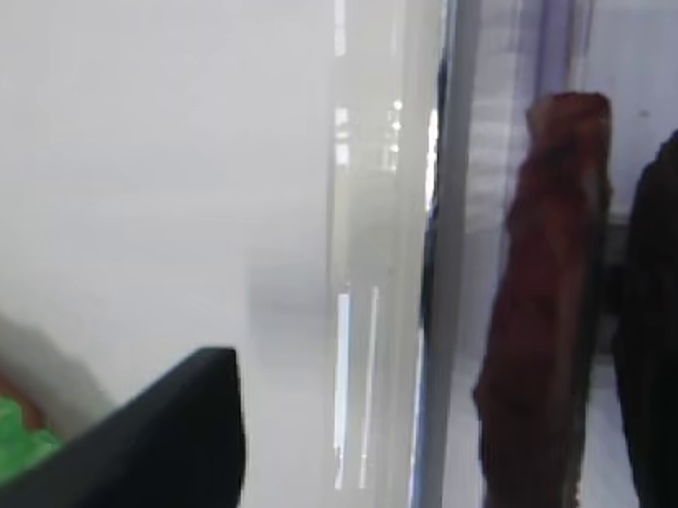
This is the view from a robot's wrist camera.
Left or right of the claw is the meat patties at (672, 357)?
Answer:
Right, as far as I can tell.
